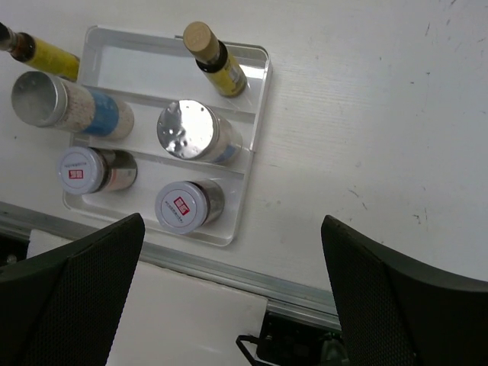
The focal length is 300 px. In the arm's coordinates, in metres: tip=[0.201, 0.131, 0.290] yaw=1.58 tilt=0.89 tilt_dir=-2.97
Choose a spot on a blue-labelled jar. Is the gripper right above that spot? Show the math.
Blue-labelled jar: at (46, 101)
Where the gripper would land: (279, 196)
Error right in the image ≈ -0.228 m
Error up in the image ≈ 0.104 m
Image right, in the arm's axes = (cos(yaw), sin(yaw)) = (cos(1.58), sin(1.58)) = (-0.009, 1.000)
Image up, in the arm's axes = (-sin(yaw), cos(yaw)) = (-1.000, -0.009)
Move = error right * image right + error up * image up = -0.228 * (-0.009, 1.000) + 0.104 * (-1.000, -0.009) = (-0.102, -0.229) m
Goal = tip + move = (0.201, 0.131) + (-0.102, -0.229) = (0.099, -0.098) m
Length of the move = sqrt((-0.102)^2 + (-0.229)^2) = 0.251 m
Lined up (within 0.02 m)? 0.251 >= 0.02, so no
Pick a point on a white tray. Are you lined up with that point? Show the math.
White tray: at (148, 70)
Where the gripper would land: (279, 196)
Error right in the image ≈ -0.195 m
Error up in the image ≈ 0.187 m
Image right, in the arm's axes = (cos(yaw), sin(yaw)) = (cos(1.58), sin(1.58)) = (-0.009, 1.000)
Image up, in the arm's axes = (-sin(yaw), cos(yaw)) = (-1.000, -0.009)
Move = error right * image right + error up * image up = -0.195 * (-0.009, 1.000) + 0.187 * (-1.000, -0.009) = (-0.185, -0.197) m
Goal = tip + move = (0.201, 0.131) + (-0.185, -0.197) = (0.016, -0.066) m
Length of the move = sqrt((-0.185)^2 + (-0.197)^2) = 0.270 m
Lined up (within 0.02 m)? 0.270 >= 0.02, so no
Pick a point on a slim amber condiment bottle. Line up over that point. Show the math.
Slim amber condiment bottle: at (29, 49)
Where the gripper would land: (279, 196)
Error right in the image ≈ -0.302 m
Error up in the image ≈ 0.184 m
Image right, in the arm's axes = (cos(yaw), sin(yaw)) = (cos(1.58), sin(1.58)) = (-0.009, 1.000)
Image up, in the arm's axes = (-sin(yaw), cos(yaw)) = (-1.000, -0.009)
Move = error right * image right + error up * image up = -0.302 * (-0.009, 1.000) + 0.184 * (-1.000, -0.009) = (-0.181, -0.304) m
Goal = tip + move = (0.201, 0.131) + (-0.181, -0.304) = (0.020, -0.173) m
Length of the move = sqrt((-0.181)^2 + (-0.304)^2) = 0.354 m
Already lined up (within 0.02 m)? 0.354 >= 0.02, so no
